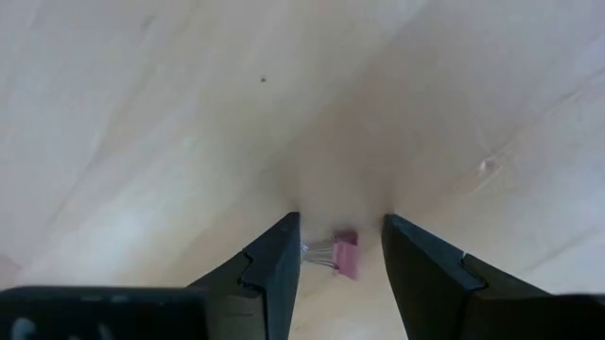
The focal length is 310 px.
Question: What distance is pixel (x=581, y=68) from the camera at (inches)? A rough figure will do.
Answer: 3 in

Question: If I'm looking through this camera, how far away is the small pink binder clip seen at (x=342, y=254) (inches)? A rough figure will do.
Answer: 5 in

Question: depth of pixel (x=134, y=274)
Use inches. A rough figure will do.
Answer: 5 in

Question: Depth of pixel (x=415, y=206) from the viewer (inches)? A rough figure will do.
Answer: 4 in

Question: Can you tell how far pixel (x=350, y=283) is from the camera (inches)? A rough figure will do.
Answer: 5 in

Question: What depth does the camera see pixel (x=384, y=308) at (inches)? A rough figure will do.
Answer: 5 in

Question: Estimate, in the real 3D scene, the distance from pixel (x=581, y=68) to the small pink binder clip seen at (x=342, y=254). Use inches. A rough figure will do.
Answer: 4 in

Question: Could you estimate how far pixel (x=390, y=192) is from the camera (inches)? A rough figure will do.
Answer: 4 in

